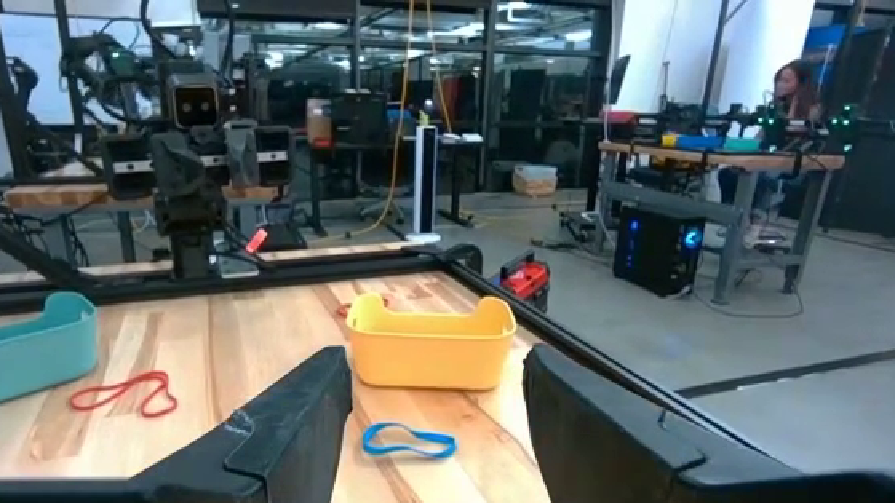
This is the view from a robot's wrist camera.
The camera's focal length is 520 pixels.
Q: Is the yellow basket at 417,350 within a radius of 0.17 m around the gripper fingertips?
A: No
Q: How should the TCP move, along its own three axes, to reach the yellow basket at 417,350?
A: Right 0.008 m, down 0.161 m, forward 0.312 m
